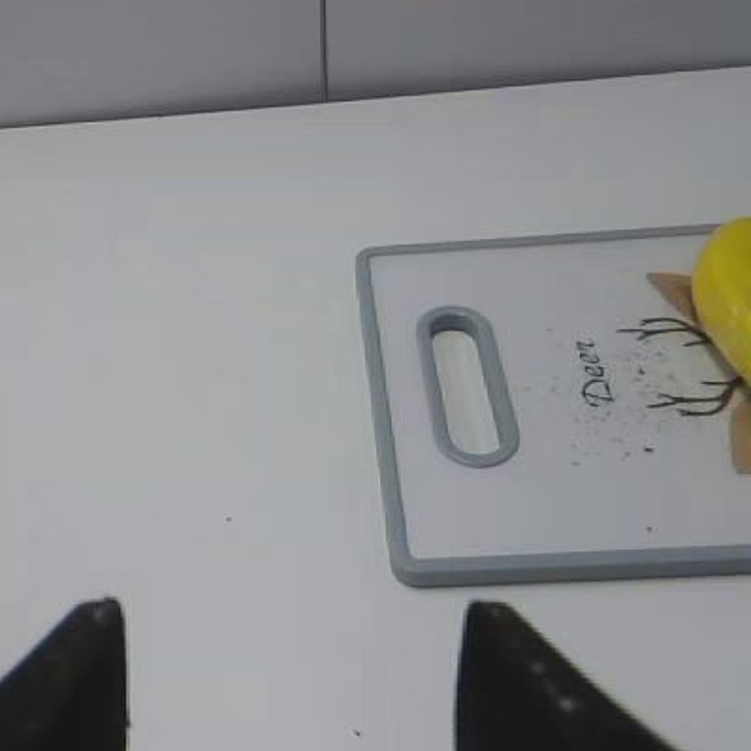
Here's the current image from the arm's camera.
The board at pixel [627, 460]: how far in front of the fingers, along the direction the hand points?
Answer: Approx. 29.9 centimeters.
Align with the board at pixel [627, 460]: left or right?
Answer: Right.
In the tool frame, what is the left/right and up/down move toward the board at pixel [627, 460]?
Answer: Right by 16.1 centimeters, down by 9.5 centimeters.
